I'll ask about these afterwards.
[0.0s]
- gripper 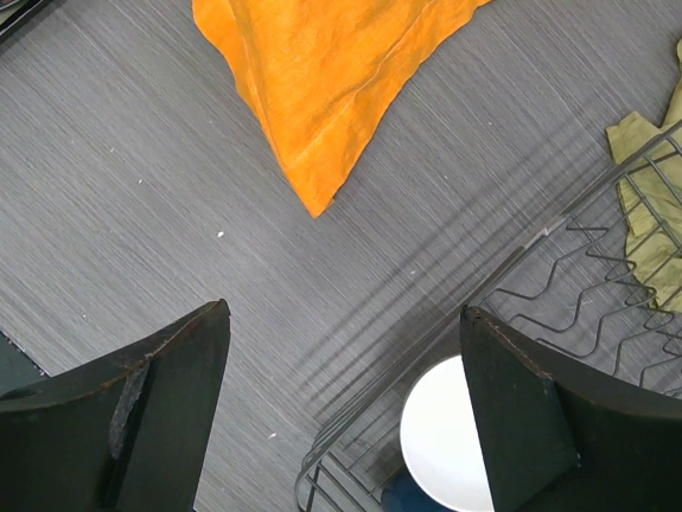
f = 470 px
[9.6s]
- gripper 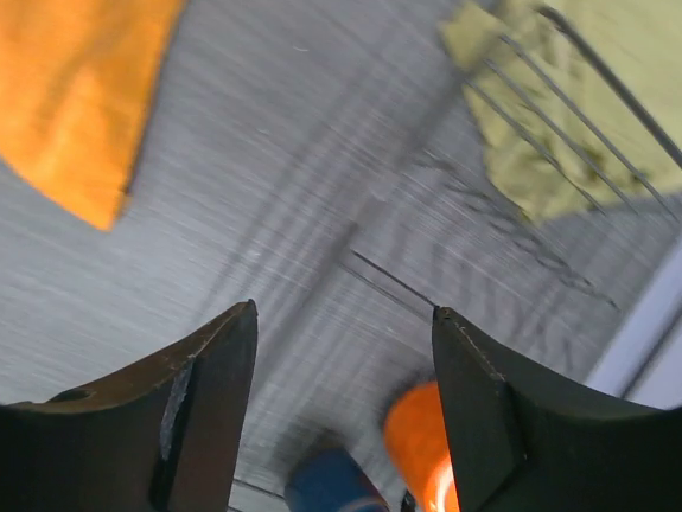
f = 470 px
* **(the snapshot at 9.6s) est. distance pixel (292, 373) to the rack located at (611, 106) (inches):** 13
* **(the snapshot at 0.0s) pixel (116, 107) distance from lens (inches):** 15
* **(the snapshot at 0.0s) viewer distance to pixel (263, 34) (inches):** 12
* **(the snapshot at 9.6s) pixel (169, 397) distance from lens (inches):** 3
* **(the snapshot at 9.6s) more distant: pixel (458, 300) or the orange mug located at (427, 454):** pixel (458, 300)
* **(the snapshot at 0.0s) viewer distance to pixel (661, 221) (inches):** 16
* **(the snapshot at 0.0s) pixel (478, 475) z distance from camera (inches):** 13
